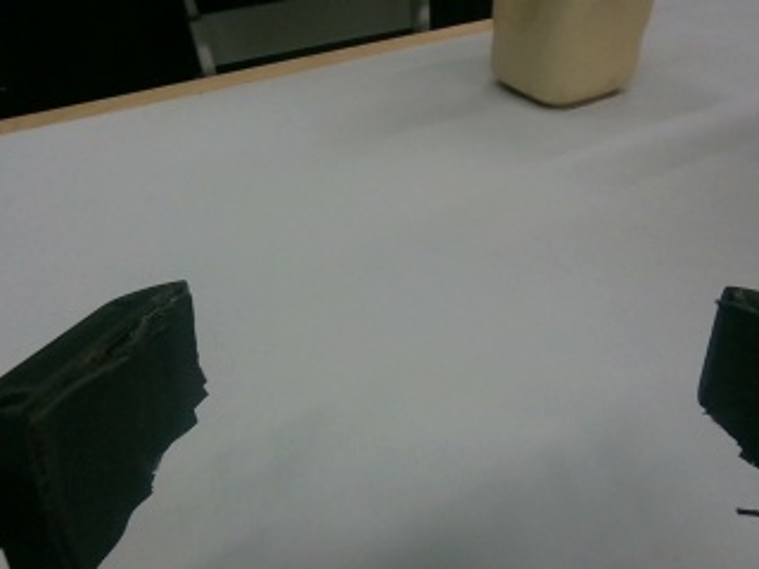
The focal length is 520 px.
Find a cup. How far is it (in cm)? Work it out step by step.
Location: (572, 46)
Edges: (492, 53), (639, 53)
Span in pixels = 639 - 492 = 147 px
Physical span ≈ 9.8 cm
Depth = focal length * physical span / span in pixels = 520 * 9.8 / 147 = 34.7 cm
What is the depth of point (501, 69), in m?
0.370
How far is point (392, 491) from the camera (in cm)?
15.3
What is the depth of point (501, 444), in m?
0.163
